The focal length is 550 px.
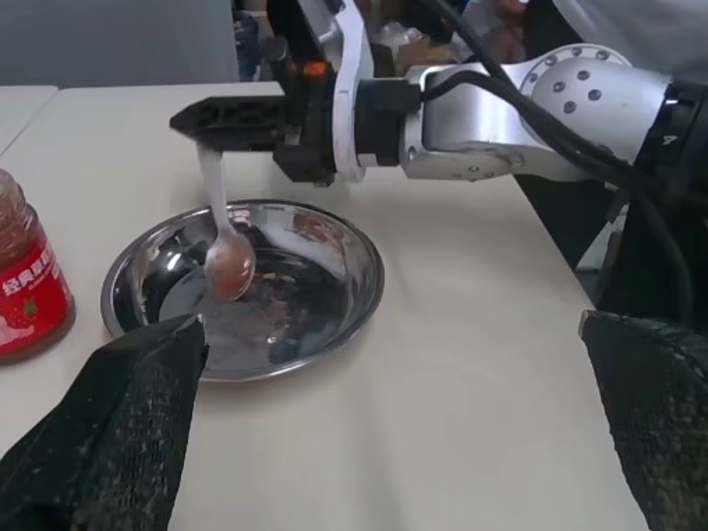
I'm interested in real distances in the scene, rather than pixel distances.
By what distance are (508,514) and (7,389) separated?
8.89 inches

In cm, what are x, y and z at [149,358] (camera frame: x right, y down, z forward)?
(-2.8, 1.3, 7.4)

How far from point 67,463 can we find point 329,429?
0.602ft

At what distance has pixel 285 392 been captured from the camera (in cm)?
24.7

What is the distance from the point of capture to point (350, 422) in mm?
235

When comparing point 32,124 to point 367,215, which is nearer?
point 367,215

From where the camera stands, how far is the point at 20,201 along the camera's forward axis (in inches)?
9.45

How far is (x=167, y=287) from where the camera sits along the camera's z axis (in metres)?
0.288

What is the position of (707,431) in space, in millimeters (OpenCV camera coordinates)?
(43, 20, 66)

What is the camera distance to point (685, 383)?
0.071 metres

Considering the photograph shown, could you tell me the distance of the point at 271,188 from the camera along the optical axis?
1.270 feet

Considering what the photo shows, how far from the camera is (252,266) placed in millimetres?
299

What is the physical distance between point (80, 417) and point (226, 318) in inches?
8.57

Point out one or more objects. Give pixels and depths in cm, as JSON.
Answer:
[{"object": "spoon", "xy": [225, 230], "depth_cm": 30.7}]

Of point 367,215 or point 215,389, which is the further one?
point 367,215

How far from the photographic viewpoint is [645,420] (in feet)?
0.262

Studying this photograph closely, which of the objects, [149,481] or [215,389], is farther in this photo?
[215,389]

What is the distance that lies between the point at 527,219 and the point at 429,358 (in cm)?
15.0
